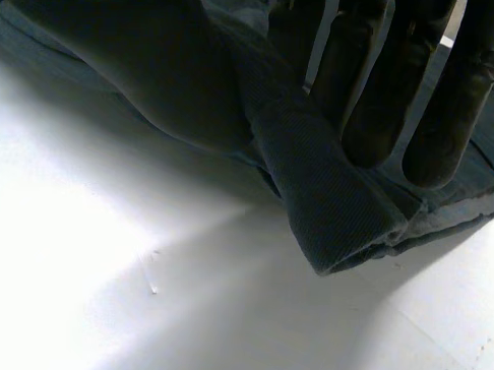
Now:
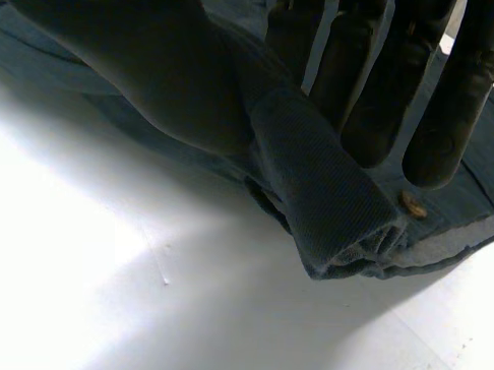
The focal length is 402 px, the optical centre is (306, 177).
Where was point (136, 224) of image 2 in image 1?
[123, 231]
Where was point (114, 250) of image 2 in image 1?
[98, 260]
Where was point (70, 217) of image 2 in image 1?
[50, 226]
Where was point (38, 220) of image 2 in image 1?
[14, 230]
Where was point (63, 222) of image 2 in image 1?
[42, 231]
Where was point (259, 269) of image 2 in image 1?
[258, 274]
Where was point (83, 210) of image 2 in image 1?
[65, 219]
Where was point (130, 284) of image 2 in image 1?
[117, 295]
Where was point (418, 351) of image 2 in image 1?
[434, 355]
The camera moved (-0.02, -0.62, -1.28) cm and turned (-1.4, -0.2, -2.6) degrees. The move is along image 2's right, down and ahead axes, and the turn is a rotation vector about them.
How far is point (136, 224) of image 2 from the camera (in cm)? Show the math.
In image 1: (123, 231)
Lens distortion: small
With the camera's turn undone = (123, 231) rotated by (1.4, 0.2, 2.6) degrees = (123, 213)
Disparity in x = 123 - 136 = -13 px
Pixels from centre = 123 - 306 = -183 px
Depth = (focal length * move right - pixels from centre * move ahead) / disparity = (402 * (-0.02) - (-183) * (-1.28)) / (-13) = (-8.04 - 234.24) / (-13) = -242.28 / (-13) = 18.6 cm
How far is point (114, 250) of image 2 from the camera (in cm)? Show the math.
In image 1: (98, 260)
Lens distortion: small
With the camera's turn undone = (98, 260) rotated by (1.4, 0.2, 2.6) degrees = (97, 240)
Disparity in x = 97 - 114 = -17 px
Pixels from centre = 97 - 306 = -209 px
Depth = (focal length * move right - pixels from centre * move ahead) / disparity = (402 * (-0.02) - (-209) * (-1.28)) / (-17) = (-8.04 - 267.52) / (-17) = -275.56 / (-17) = 16.2 cm
